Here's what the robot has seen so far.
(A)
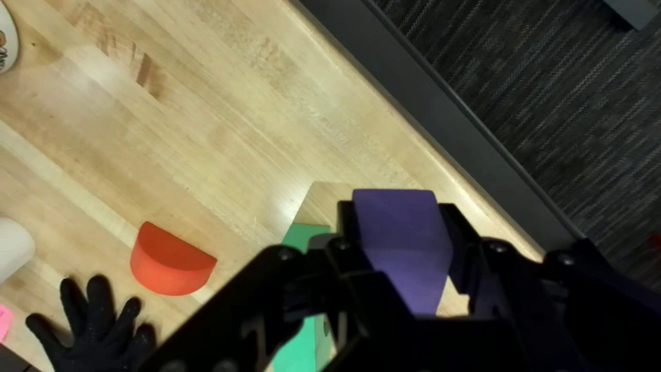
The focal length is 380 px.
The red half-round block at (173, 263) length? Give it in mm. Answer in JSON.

{"result_mm": 75}

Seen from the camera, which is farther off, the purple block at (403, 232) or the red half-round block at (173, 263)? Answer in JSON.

{"result": "red half-round block"}

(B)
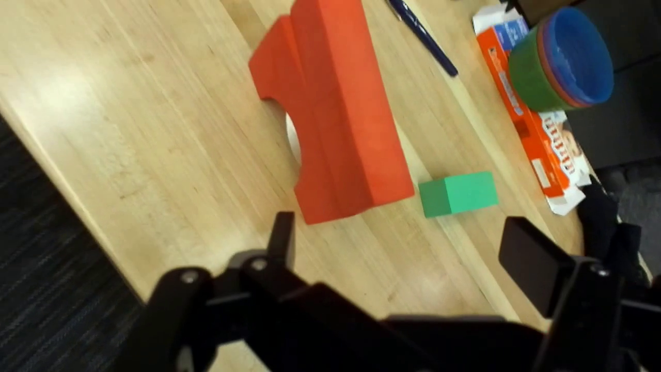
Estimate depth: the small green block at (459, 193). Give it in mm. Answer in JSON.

{"result_mm": 383}

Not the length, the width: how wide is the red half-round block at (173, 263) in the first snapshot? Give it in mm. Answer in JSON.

{"result_mm": 53}

